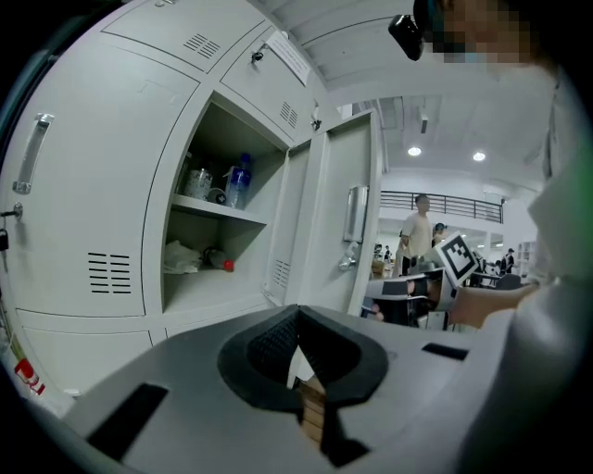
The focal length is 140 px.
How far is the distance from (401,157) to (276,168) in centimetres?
713.2

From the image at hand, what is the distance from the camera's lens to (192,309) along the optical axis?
0.213 m

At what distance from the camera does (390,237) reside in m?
5.131

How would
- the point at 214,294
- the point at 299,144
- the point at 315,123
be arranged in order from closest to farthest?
the point at 214,294 < the point at 299,144 < the point at 315,123

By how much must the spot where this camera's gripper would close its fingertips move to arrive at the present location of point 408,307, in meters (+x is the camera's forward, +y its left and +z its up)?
(0.072, -0.175, -0.065)

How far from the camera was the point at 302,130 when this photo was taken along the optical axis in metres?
0.400

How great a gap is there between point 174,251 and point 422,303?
2.132 feet

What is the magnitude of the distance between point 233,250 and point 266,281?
0.230 metres

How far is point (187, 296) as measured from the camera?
24.7 centimetres

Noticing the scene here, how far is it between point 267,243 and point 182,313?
0.911 feet

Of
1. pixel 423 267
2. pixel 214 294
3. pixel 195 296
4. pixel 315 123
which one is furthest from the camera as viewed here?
pixel 315 123

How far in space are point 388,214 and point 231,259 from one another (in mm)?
6572

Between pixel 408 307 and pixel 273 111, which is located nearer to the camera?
pixel 408 307

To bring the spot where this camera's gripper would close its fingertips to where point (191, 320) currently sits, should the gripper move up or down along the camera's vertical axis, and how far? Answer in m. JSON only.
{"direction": "down", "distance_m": 0.111}

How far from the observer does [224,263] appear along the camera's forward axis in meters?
0.471

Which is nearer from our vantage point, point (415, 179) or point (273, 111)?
point (273, 111)

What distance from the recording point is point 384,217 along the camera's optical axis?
5.527 m

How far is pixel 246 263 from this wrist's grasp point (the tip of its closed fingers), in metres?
0.404

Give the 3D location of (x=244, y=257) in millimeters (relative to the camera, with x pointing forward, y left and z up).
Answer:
(473, 189, -76)

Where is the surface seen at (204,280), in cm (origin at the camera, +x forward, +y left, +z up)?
(35.8, 27.4, -12.9)

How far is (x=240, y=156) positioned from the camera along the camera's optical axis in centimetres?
47.2

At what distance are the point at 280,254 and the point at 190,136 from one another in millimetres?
316

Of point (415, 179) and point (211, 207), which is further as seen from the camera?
point (415, 179)

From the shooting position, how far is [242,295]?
32.3cm

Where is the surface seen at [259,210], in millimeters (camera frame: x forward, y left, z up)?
(449, 125, 85)

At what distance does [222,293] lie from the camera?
1.020 ft

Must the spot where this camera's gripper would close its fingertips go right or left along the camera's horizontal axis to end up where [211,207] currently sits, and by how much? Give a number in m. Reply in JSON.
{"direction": "left", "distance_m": 0.189}
